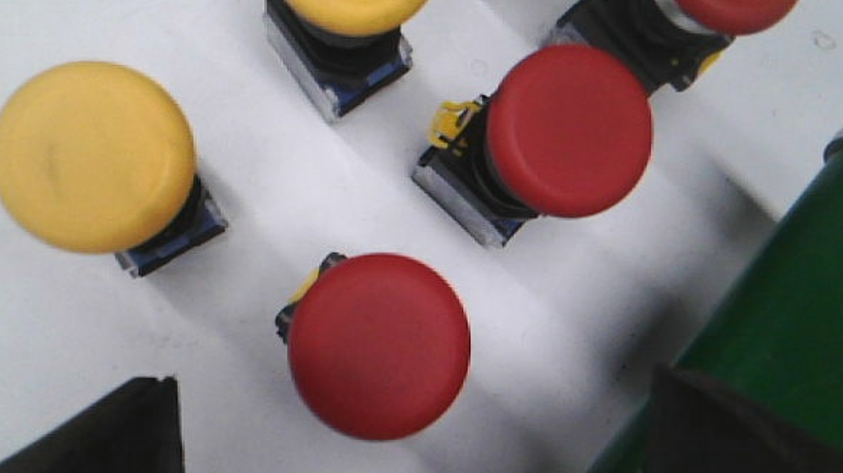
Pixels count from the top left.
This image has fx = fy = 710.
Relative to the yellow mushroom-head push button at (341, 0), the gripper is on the right.
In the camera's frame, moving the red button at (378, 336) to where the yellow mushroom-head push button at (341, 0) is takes 0.008 m left, 0.071 m up and 0.004 m forward.
